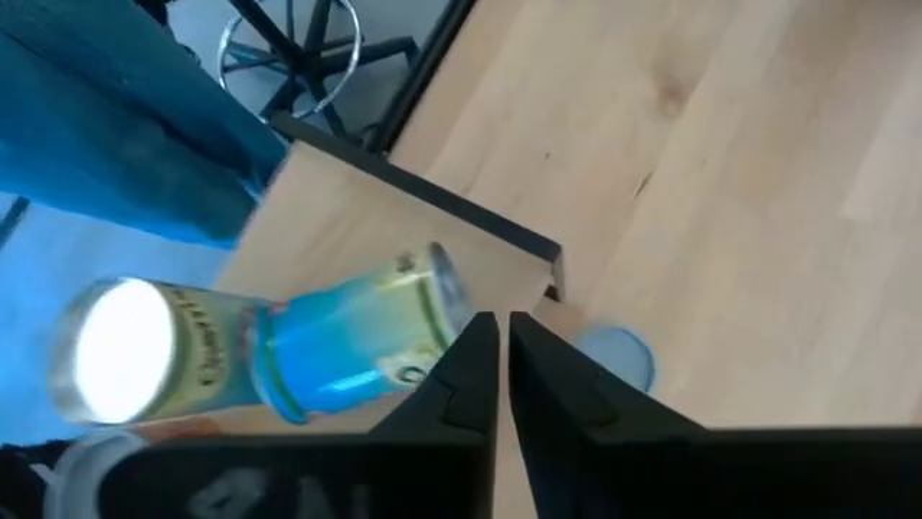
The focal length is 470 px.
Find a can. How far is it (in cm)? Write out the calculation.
Location: (350, 343)
Edge pixels: (341, 285), (382, 396)
Size in pixels = sqrt((382 - 341)**2 + (396 - 285)**2) = 118 px
Physical size ~ 5.6 cm
Distance from the camera = focal length * physical size / size in pixels = 470 * 5.6 / 118 = 22.3 cm
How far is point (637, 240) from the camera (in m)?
0.399
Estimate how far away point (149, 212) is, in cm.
76.1
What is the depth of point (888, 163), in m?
0.365
